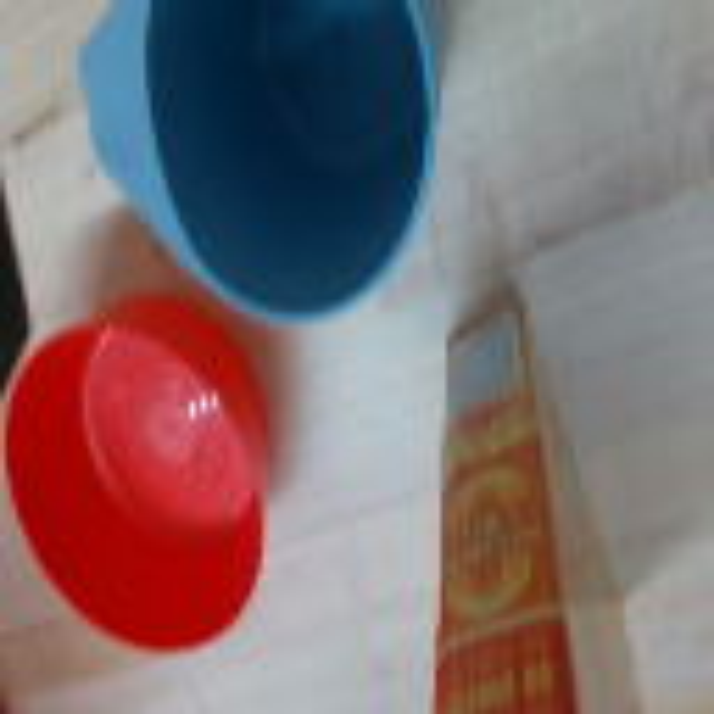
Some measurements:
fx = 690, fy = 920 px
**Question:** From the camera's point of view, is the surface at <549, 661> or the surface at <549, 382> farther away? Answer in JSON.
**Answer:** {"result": "surface at <549, 382>"}

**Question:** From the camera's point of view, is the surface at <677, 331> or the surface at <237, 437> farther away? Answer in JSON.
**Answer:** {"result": "surface at <237, 437>"}

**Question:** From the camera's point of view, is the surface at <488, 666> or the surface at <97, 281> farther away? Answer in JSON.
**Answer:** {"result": "surface at <97, 281>"}

